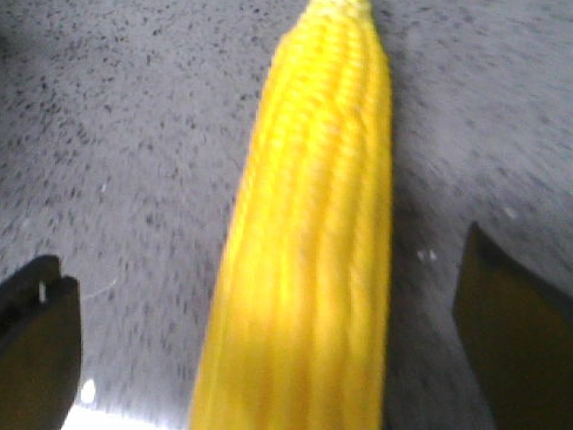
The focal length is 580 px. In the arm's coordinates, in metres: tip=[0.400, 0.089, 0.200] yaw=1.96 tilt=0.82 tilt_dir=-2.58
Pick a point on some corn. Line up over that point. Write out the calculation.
Corn: at (294, 358)
Where the gripper would land: (295, 319)
Offset right in the picture: about 0.000 m
Offset up in the picture: about -0.009 m
Picture right, in the arm's axes = (cos(yaw), sin(yaw)) = (cos(1.96), sin(1.96)) = (-0.379, 0.925)
Picture up, in the arm's axes = (-sin(yaw), cos(yaw)) = (-0.925, -0.379)
Move = offset right * picture right + offset up * picture up = 0.000 * (-0.379, 0.925) + (-0.009) * (-0.925, -0.379) = (0.008, 0.003) m
New position = tip + move = (0.400, 0.089) + (0.008, 0.003) = (0.408, 0.092) m
Distance to move = sqrt(0.008^2 + 0.003^2) = 0.009 m
Lined up before moving (within 0.02 m)? 0.009 < 0.02, so yes
